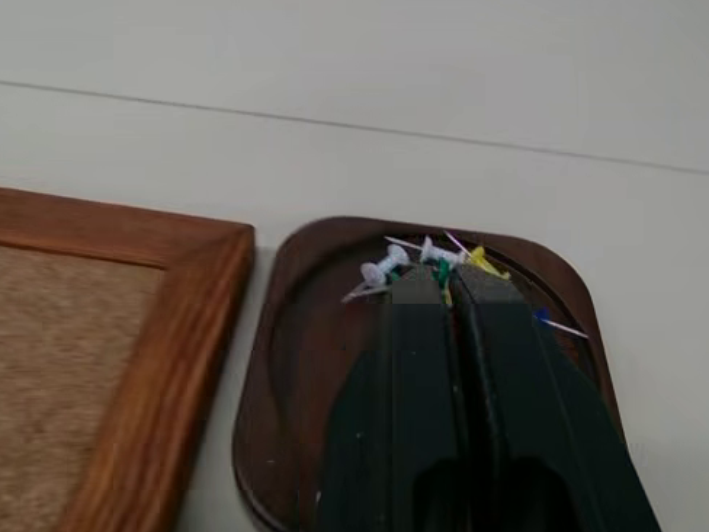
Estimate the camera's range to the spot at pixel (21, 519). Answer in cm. 11.7 cm
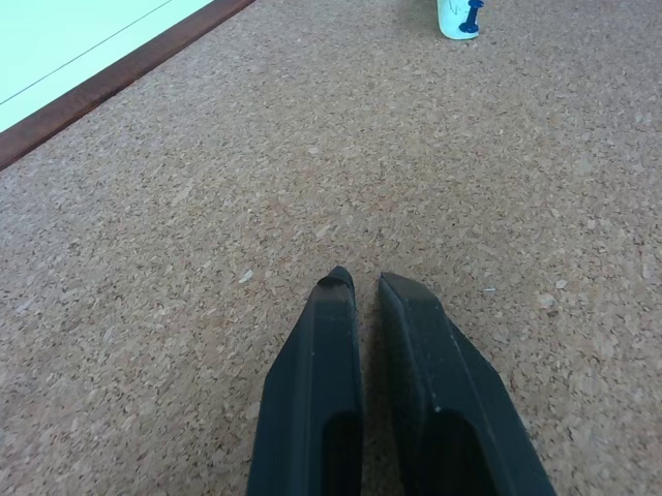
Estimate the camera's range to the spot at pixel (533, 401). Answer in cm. 8.7 cm
